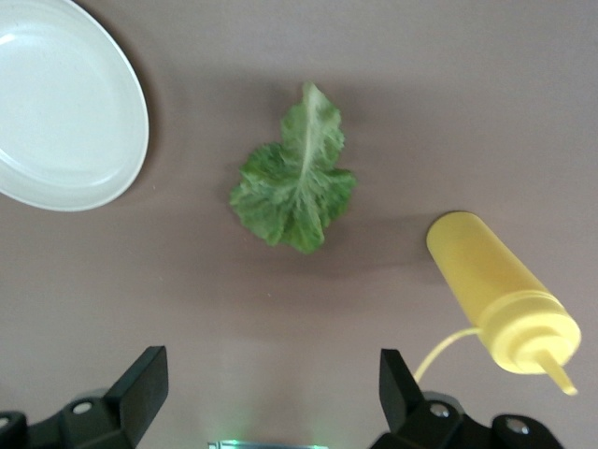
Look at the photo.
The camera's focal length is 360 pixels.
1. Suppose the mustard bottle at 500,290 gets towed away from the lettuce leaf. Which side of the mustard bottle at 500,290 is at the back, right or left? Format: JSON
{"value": "left"}
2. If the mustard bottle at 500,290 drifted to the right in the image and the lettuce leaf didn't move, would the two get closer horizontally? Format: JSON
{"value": "no"}
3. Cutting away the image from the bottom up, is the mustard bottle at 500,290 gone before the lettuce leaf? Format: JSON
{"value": "yes"}
